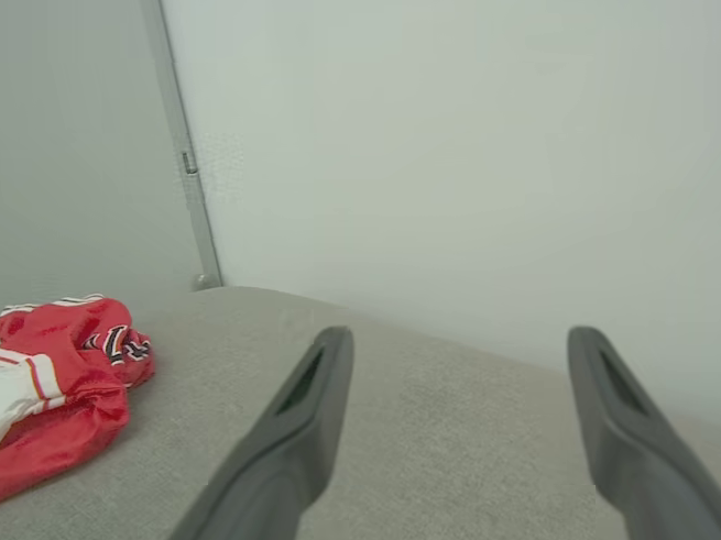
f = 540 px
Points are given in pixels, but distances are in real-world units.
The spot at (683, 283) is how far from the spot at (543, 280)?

15.9 centimetres

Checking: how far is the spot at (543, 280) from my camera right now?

62.2 centimetres

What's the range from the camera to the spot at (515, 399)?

42.3 centimetres

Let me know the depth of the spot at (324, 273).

88.5 centimetres

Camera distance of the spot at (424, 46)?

64.6 centimetres

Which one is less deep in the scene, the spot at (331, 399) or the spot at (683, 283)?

the spot at (331, 399)

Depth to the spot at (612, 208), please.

54.1 centimetres

